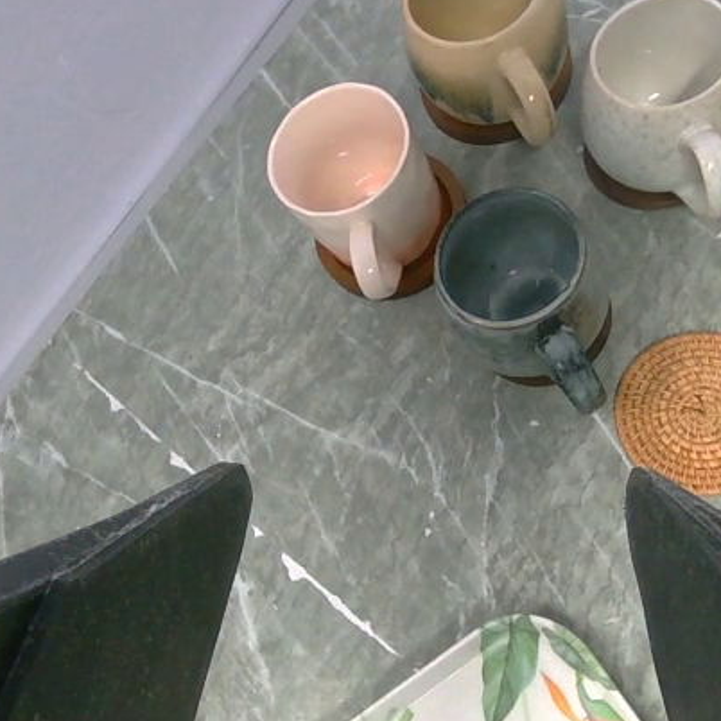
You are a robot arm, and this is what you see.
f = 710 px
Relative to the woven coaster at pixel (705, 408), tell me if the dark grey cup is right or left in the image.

Left

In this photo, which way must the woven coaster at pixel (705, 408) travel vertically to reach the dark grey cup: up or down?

Up

